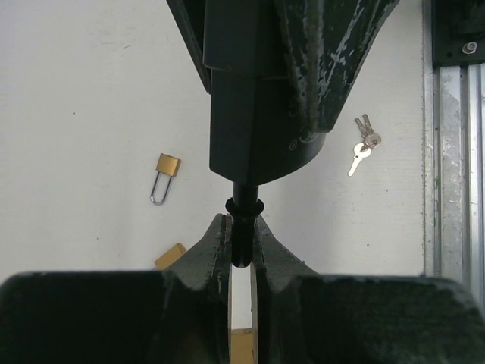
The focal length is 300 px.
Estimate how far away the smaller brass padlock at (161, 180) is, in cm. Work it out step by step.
True span ≈ 7.5 cm
Edge pixels: (153, 203), (171, 156)
Span in pixels = √((171 - 153)² + (203 - 156)²) = 50 px
Depth = focal length × true span / span in pixels = 300 × 7.5 / 50 = 45.0 cm
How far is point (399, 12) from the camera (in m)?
0.371
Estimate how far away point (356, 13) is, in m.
0.065
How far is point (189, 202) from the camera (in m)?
0.422
